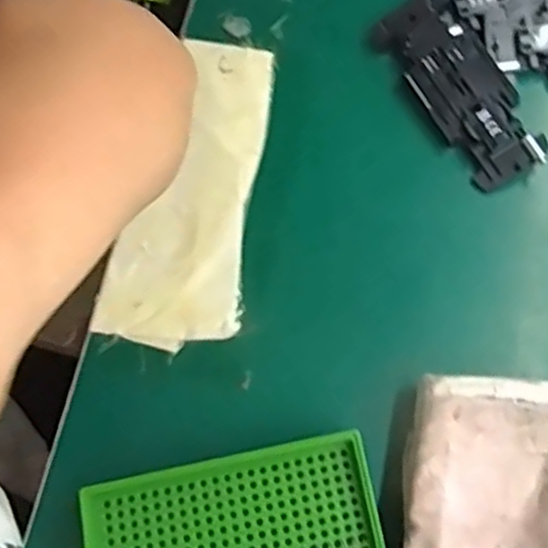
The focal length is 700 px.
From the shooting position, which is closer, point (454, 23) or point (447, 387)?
point (447, 387)

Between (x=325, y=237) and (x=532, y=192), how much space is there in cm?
12.4

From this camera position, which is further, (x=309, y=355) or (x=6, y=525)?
(x=309, y=355)

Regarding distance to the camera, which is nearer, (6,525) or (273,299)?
(6,525)

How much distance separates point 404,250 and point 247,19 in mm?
180

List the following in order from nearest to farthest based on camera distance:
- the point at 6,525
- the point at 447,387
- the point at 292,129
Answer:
the point at 6,525 → the point at 447,387 → the point at 292,129

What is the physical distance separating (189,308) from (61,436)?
93 mm

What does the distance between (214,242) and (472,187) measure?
0.499 ft

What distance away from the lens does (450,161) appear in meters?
0.410

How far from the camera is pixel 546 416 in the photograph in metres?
0.331

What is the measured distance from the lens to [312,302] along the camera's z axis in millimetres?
389

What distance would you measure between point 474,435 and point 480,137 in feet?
0.575

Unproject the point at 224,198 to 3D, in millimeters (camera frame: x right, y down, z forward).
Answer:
(-28, -43, 408)

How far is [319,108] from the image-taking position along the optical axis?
42.7 cm

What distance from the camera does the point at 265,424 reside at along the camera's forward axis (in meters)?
0.366

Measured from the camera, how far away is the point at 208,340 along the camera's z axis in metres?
0.385

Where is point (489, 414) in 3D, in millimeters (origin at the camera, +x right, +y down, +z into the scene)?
(105, 69, 334)

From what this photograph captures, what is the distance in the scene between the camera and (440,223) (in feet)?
1.302

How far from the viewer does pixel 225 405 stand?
14.66 inches

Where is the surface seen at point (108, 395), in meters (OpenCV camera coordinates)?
(-0.088, 0.065, 0.380)

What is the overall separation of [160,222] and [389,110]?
153mm

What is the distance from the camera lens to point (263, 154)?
41.7 cm

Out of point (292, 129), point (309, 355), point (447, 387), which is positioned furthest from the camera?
point (292, 129)
